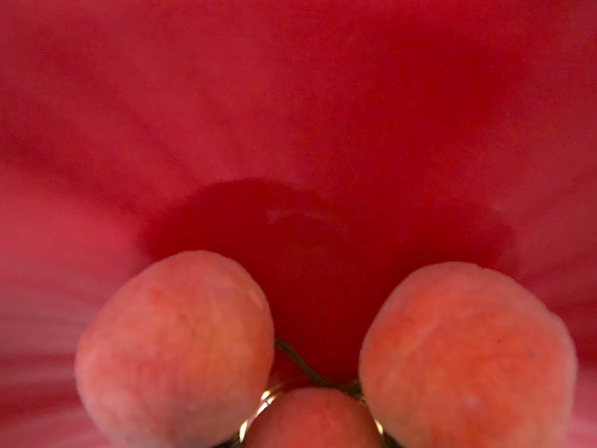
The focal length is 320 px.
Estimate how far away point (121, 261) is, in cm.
8.1
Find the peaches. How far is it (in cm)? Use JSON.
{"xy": [177, 354], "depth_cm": 6.1}
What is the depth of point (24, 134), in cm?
5.0
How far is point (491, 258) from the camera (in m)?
0.077
